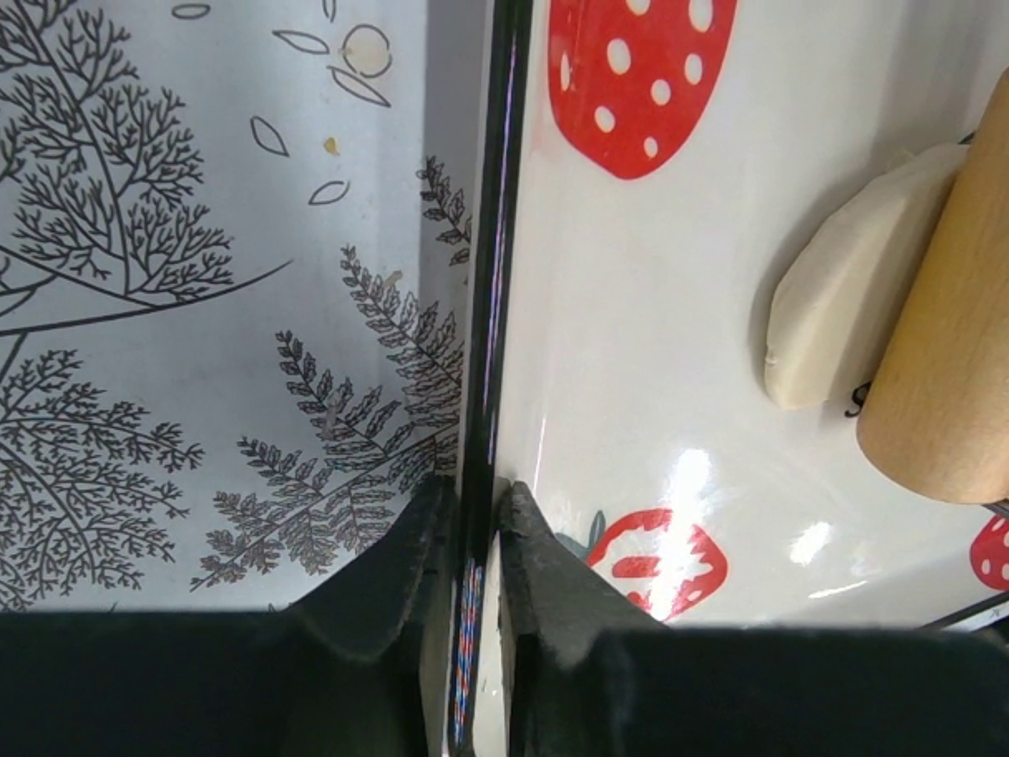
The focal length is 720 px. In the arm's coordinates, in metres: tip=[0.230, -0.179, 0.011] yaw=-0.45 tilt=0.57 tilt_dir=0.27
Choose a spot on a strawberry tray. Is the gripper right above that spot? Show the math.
Strawberry tray: at (495, 249)
Spot straight below the gripper: (472, 495)
Error right in the picture ≈ 0.004 m
Error up in the picture ≈ 0.052 m
Picture right, in the arm's axes = (cos(yaw), sin(yaw)) = (cos(-0.45), sin(-0.45)) = (0.900, -0.435)
Picture up, in the arm's axes = (-sin(yaw), cos(yaw)) = (0.435, 0.900)
Move = error right * picture right + error up * picture up = 0.004 * (0.900, -0.435) + 0.052 * (0.435, 0.900) = (0.026, 0.045) m
Target = tip + move = (0.230, -0.179) + (0.026, 0.045) = (0.256, -0.134) m
Distance to move = sqrt(0.026^2 + 0.045^2) = 0.052 m
Lined up (within 0.02 m)? 0.052 >= 0.02, so no
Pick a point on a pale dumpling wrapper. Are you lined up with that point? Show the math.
Pale dumpling wrapper: at (847, 283)
Spot straight below the gripper: (472, 495)
Error right in the picture ≈ 0.089 m
Error up in the picture ≈ 0.035 m
Picture right, in the arm's axes = (cos(yaw), sin(yaw)) = (cos(-0.45), sin(-0.45)) = (0.900, -0.435)
Picture up, in the arm's axes = (-sin(yaw), cos(yaw)) = (0.435, 0.900)
Move = error right * picture right + error up * picture up = 0.089 * (0.900, -0.435) + 0.035 * (0.435, 0.900) = (0.095, -0.007) m
Target = tip + move = (0.230, -0.179) + (0.095, -0.007) = (0.325, -0.186) m
Distance to move = sqrt(0.095^2 + (-0.007)^2) = 0.095 m
Lined up (within 0.02 m)? 0.095 >= 0.02, so no
